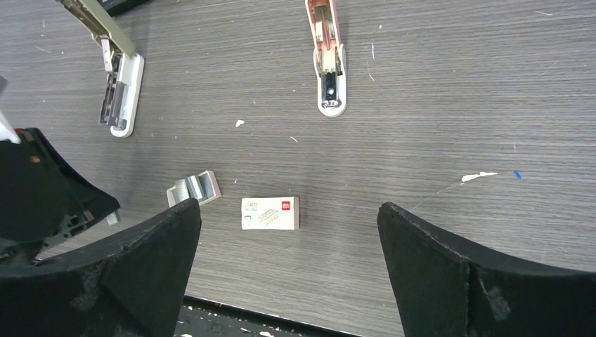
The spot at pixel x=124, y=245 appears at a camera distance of 89 millimetres.
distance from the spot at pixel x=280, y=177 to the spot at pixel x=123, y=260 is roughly 228 millimetres
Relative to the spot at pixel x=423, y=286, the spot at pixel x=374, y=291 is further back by 172 millimetres.
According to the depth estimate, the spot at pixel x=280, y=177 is 307 millimetres from the camera.
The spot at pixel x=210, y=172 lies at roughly 321 millimetres from the camera.
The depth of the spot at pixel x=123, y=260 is 82 millimetres.
